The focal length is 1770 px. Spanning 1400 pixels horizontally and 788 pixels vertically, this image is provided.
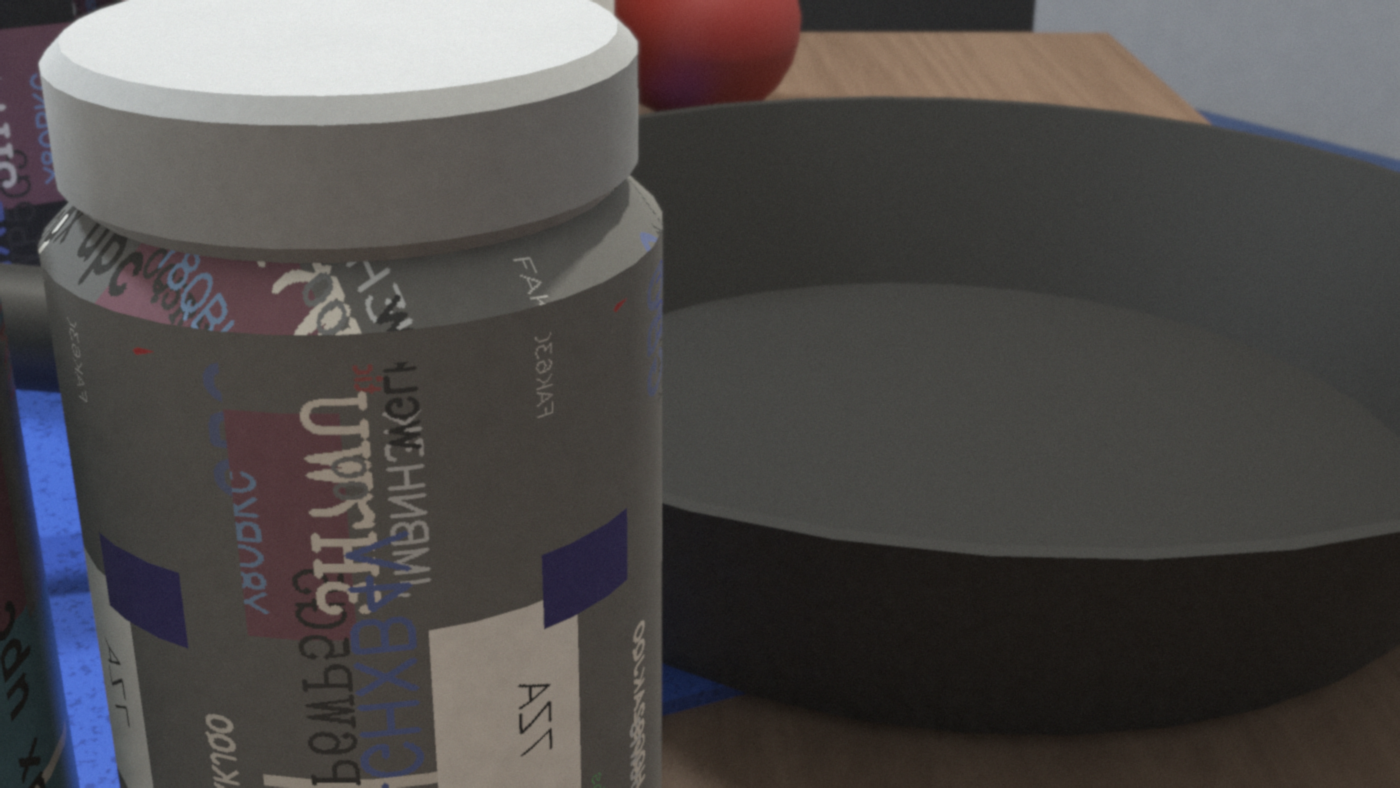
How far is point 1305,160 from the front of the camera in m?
0.412

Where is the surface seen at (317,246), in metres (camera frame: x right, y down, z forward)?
(-0.033, -0.013, 0.153)

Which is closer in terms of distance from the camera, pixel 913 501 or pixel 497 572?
pixel 497 572

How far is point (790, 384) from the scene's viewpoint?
0.388m

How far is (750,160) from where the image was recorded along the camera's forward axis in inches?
17.42

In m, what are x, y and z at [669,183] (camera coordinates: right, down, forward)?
(-0.007, -0.051, 0.433)

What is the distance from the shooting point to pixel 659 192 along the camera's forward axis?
43.1cm

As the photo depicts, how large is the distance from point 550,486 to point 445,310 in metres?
0.022

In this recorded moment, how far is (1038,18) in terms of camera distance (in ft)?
14.365

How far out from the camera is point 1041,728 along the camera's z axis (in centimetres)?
27.4

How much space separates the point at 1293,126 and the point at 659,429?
3.986 m

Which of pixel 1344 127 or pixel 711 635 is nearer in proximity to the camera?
pixel 711 635

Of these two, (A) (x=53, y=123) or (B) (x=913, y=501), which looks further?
(B) (x=913, y=501)

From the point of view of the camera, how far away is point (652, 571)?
19.0cm

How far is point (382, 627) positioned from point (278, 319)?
3.2 cm

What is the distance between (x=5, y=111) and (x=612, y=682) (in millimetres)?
250

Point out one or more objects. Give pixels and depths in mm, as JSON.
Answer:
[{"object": "pan", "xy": [1010, 410], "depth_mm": 376}]

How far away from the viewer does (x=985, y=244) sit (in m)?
0.445
